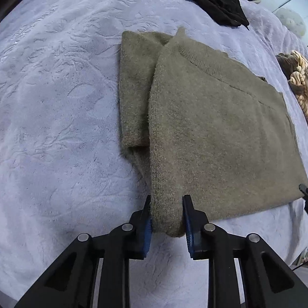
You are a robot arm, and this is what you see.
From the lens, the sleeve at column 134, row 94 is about 14.3 centimetres away.
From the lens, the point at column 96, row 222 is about 12.1 centimetres away.
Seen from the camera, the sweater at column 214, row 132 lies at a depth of 16.8 centimetres.
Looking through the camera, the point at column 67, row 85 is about 13.2 centimetres away.
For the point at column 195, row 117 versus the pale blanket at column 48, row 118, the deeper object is the point at column 195, row 117.
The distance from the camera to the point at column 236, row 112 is 18.9 centimetres.
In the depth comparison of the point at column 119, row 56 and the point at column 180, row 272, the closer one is the point at column 180, row 272.
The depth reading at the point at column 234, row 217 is 16.2 centimetres.
